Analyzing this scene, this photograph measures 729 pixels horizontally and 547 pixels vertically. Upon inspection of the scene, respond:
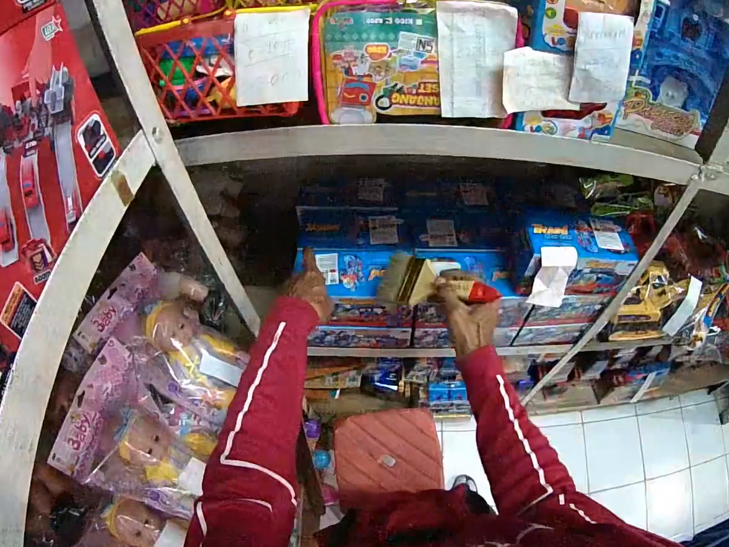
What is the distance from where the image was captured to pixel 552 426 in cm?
128.3

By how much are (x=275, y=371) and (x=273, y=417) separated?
0.173 ft

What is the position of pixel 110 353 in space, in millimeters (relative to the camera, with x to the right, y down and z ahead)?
(-404, 125, 499)

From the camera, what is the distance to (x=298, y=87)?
0.30 m

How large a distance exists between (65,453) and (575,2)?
825 millimetres

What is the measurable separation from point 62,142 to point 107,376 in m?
0.44

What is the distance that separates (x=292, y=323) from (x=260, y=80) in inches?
10.94

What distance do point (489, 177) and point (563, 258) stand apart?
341 millimetres

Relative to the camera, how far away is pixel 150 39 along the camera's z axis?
298mm

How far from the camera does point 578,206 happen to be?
763 millimetres

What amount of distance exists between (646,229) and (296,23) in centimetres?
90.7

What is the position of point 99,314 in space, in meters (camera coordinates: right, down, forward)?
(-0.459, 0.068, 0.543)

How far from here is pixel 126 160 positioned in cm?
26.4

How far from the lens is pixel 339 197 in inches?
30.05

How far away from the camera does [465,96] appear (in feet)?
1.14

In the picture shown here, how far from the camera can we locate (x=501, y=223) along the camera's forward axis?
27.52 inches

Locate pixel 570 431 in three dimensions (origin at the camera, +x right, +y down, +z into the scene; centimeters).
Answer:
(84.2, 63.5, 128.5)

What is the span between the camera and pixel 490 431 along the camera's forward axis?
1.349 feet
